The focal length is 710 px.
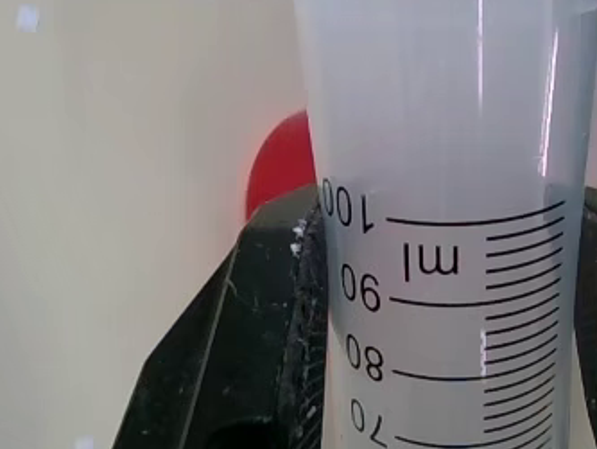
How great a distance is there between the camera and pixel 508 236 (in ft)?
0.26

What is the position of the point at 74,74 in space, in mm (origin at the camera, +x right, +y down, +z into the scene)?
(-46, -32, 150)

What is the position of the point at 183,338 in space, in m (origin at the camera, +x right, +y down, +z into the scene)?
(-0.011, 0.011, 0.072)

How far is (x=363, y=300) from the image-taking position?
89mm

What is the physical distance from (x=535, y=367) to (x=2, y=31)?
0.11 meters

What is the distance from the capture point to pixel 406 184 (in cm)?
8.0

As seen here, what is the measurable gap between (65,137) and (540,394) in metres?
0.10

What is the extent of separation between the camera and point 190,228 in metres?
0.17

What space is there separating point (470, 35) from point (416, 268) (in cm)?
2.8

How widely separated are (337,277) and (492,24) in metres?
0.04

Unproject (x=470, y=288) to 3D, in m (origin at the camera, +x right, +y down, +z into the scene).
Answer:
(0.020, 0.007, 0.082)

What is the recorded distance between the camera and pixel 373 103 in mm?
79

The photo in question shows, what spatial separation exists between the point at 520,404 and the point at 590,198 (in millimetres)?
28

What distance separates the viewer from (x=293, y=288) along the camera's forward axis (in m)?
0.07

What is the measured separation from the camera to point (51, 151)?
0.477 feet

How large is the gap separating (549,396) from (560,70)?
4.3 centimetres

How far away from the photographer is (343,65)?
0.08 metres

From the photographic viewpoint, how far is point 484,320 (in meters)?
0.08
